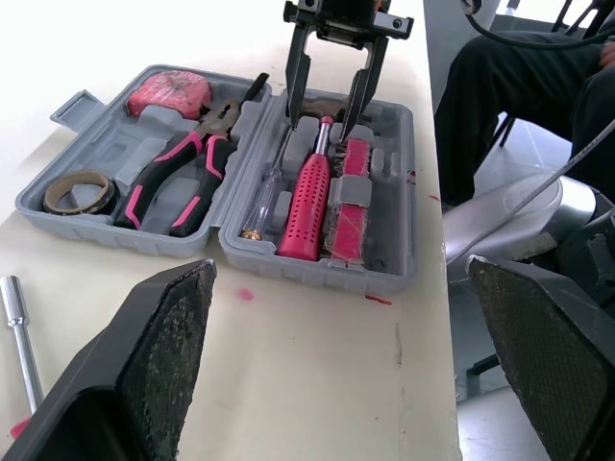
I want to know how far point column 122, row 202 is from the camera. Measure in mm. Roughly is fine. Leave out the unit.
241
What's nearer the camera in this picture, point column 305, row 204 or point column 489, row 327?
point column 489, row 327
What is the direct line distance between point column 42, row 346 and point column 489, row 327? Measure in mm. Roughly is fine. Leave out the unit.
207
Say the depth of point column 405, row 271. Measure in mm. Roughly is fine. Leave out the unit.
222
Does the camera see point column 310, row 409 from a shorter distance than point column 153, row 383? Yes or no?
no
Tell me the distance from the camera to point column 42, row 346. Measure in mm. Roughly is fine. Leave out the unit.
188
